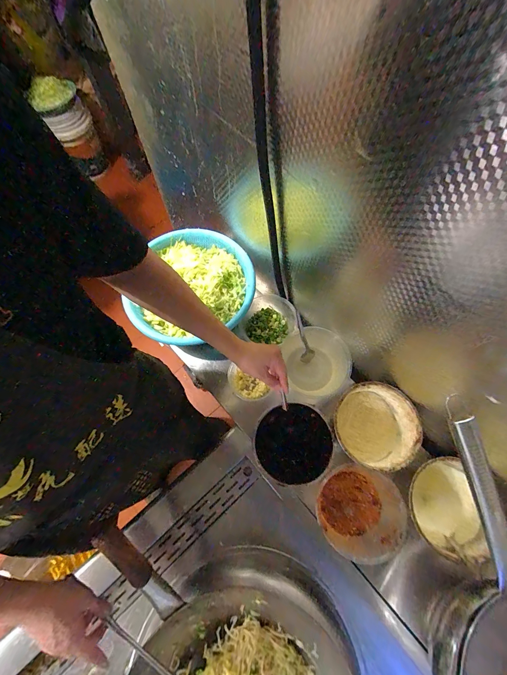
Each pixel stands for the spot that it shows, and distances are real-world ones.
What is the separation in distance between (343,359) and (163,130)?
725mm

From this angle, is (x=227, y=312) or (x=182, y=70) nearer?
(x=182, y=70)

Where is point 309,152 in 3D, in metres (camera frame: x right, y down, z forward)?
(0.078, -0.258, 0.390)

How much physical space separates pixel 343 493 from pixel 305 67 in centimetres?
74.5

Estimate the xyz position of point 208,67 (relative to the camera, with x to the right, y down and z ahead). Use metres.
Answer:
(-0.070, -0.421, 0.437)

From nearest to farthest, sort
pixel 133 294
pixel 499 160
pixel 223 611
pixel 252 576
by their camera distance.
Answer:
pixel 499 160 < pixel 133 294 < pixel 223 611 < pixel 252 576

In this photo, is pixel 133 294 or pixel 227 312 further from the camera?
pixel 227 312

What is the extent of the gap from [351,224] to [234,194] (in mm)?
318

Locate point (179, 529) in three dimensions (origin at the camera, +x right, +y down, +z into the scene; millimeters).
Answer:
(-175, 452, 660)

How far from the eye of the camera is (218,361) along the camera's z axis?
29.25 inches

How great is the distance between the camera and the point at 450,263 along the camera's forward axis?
0.34 meters

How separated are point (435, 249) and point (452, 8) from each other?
0.21 metres

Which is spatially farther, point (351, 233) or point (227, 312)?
point (227, 312)

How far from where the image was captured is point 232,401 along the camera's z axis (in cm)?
71.3

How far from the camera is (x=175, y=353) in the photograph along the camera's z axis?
0.73 meters

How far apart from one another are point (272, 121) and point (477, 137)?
274 millimetres

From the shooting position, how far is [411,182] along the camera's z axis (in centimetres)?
31.7

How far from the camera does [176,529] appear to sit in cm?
65.9

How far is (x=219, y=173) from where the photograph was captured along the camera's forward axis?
616mm

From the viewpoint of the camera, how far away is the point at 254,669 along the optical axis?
0.52m

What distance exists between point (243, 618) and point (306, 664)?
0.13m

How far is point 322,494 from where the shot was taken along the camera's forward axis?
61.7 centimetres

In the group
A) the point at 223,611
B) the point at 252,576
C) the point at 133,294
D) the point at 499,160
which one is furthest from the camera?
the point at 252,576
